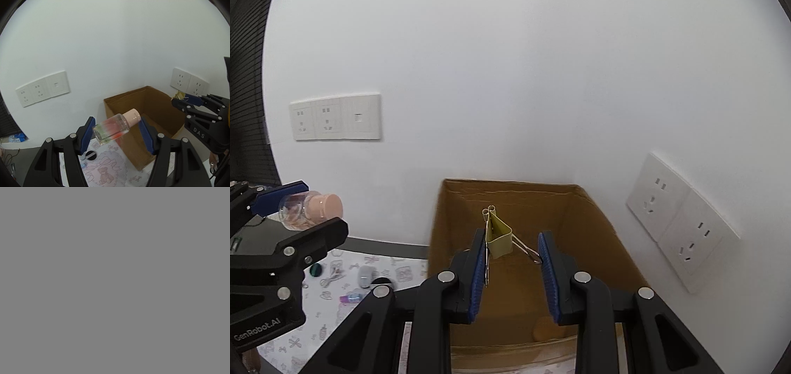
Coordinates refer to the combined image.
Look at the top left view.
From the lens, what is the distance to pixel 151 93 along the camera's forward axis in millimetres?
470

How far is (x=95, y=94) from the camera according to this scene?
0.385m

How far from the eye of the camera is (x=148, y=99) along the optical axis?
50.0cm

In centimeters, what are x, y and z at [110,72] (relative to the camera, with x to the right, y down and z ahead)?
(-1.8, -9.0, 37.4)

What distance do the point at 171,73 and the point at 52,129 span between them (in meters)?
0.631

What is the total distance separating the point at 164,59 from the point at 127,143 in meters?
0.384

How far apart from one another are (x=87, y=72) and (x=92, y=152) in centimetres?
37.1

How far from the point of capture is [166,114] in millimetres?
402

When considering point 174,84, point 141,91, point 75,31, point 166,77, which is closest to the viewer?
point 75,31

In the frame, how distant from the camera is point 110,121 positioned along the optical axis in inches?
3.93

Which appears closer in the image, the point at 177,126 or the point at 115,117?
the point at 115,117

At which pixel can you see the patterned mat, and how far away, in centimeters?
(109, 170), 28.2 centimeters

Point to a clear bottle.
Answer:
(112, 130)

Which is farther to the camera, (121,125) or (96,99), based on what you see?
(96,99)

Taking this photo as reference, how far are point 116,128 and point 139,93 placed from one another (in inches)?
16.05

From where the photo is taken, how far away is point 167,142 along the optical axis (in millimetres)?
59

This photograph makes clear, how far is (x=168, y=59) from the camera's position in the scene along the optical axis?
1.048ft

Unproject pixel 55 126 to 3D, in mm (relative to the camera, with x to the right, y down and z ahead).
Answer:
(-299, 164, 346)

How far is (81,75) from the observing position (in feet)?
1.049

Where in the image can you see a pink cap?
(133,117)
